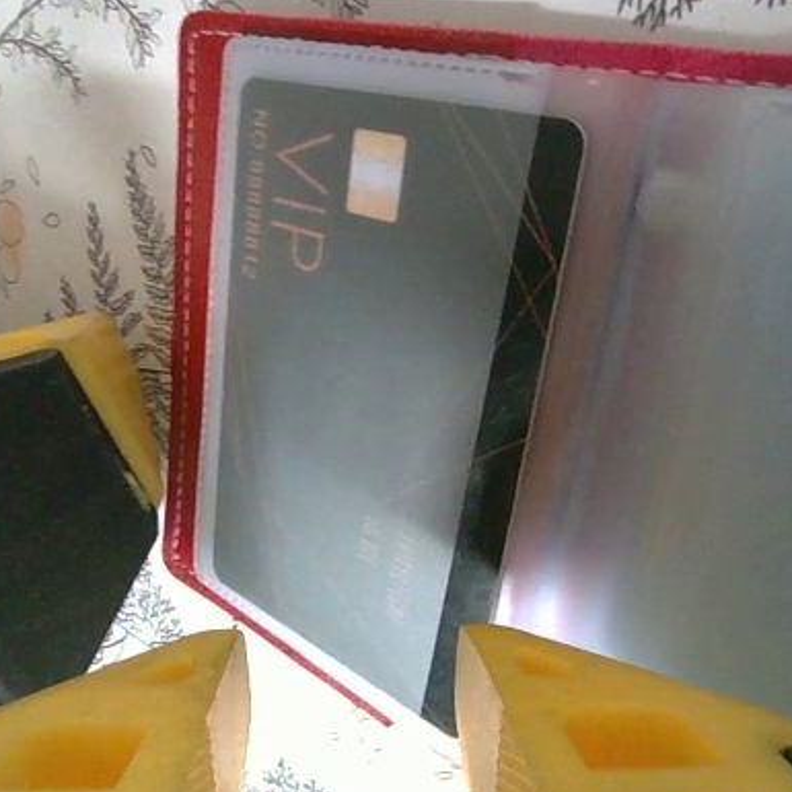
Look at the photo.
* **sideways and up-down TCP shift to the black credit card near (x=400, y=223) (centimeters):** right: 0.7 / up: 4.2
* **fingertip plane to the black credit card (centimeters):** 3.6
